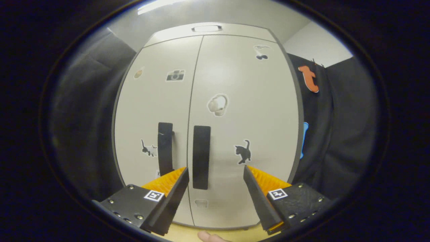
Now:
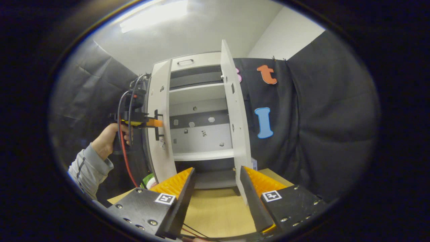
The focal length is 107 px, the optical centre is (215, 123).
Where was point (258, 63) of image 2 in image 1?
[298, 62]
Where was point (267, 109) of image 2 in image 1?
[306, 125]
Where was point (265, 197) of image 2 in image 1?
on the gripper
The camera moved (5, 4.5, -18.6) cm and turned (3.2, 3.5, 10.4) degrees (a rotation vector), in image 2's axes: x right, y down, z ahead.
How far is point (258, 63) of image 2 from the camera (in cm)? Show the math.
Same point in image 1: (298, 62)
Lens distortion: too large to triangulate
Depth by eye ≈ 54.4 cm
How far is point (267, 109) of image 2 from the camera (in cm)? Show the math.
Same point in image 1: (306, 125)
Lens distortion: too large to triangulate
Depth by eye ≈ 51.3 cm
